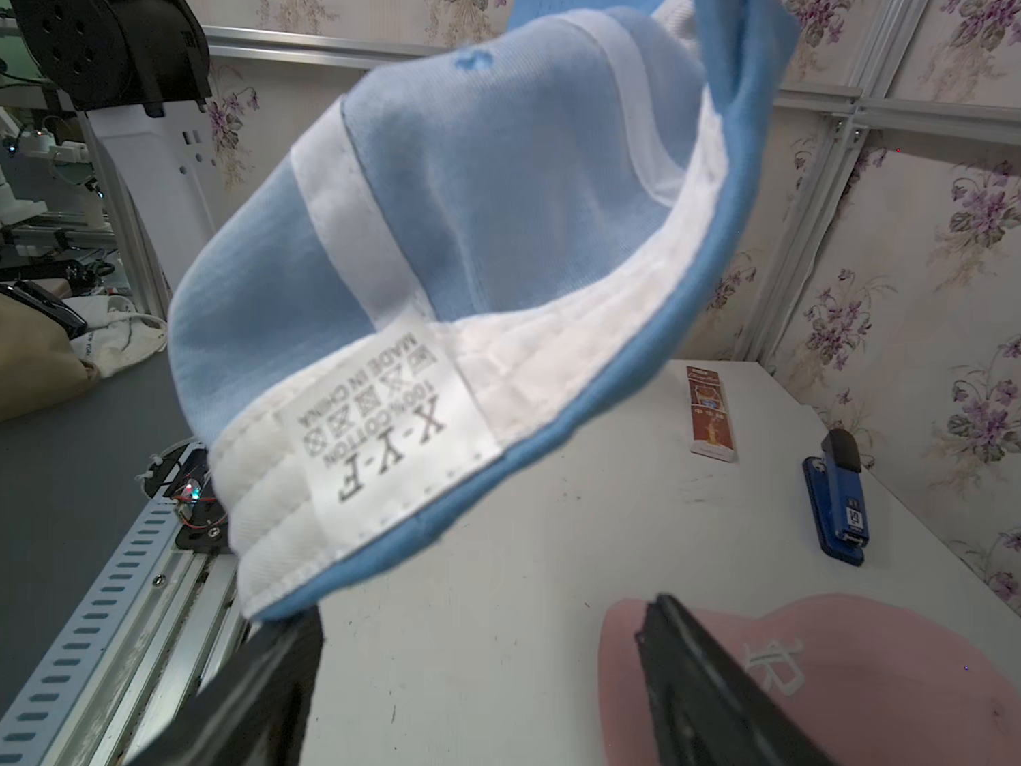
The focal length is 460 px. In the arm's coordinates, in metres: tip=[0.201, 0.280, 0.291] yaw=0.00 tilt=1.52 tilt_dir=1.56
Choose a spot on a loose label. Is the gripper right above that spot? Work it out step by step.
Loose label: at (387, 419)
Where the gripper would land: (474, 618)
Gap right in the image ≈ -0.020 m
Gap up in the image ≈ 0.011 m
Image right, in the arm's axes = (cos(yaw), sin(yaw)) = (cos(0.00), sin(0.00)) = (1.000, 0.000)
Image up, in the arm's axes = (-sin(yaw), cos(yaw)) = (0.000, 1.000)
Move = gap right · image right + gap up · image up = -0.020 · (1.000, 0.000) + 0.011 · (0.000, 1.000) = (-0.020, 0.011) m
New position = tip + move = (0.201, 0.280) + (-0.020, 0.011) = (0.181, 0.291) m
Distance to move = √((-0.020)² + 0.011²) = 0.023 m
Lined up (within 0.02 m)? 0.023 ≥ 0.02, so no
